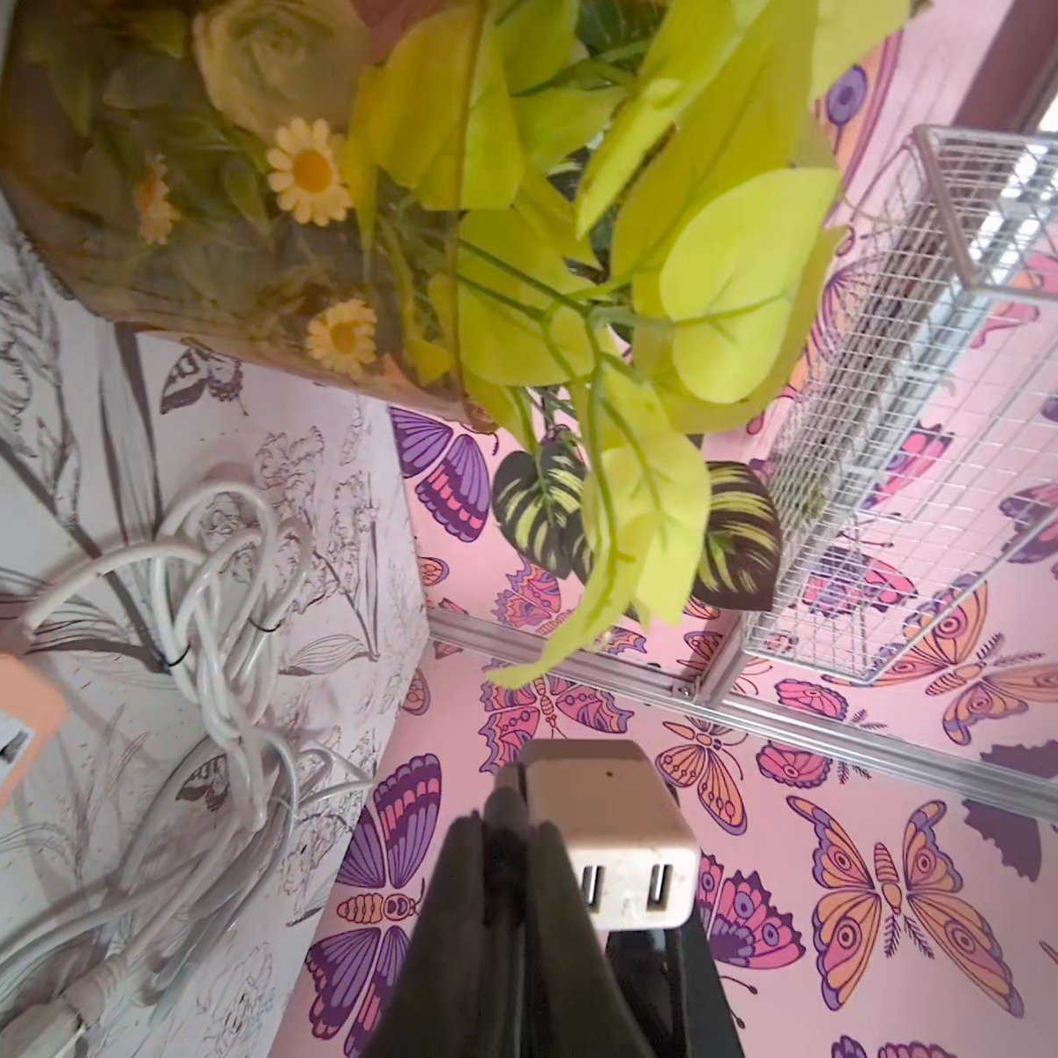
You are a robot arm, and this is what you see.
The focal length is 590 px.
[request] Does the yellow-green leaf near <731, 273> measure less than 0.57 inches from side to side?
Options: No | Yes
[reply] No
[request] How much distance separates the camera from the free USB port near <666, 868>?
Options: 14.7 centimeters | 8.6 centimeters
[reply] 14.7 centimeters
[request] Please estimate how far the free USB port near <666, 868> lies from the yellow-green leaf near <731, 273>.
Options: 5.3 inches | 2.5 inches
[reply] 5.3 inches
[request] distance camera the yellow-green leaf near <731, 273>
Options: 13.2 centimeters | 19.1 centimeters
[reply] 13.2 centimeters
